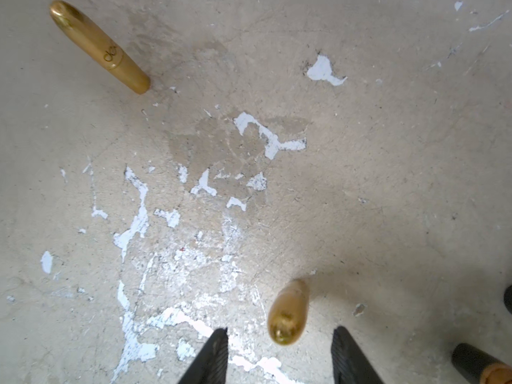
> how much left or right till im lined up with the gold lipstick located at (287, 314)
Measure in m.
right 0.004
> Give the lateral move that would center the gripper on the black cap located at (471, 363). Measure in m.
right 0.109
> Report the distance the gold lipstick located at (287, 314) lies ahead of the fingertips along the gripper's heading. Measure in m.
0.011
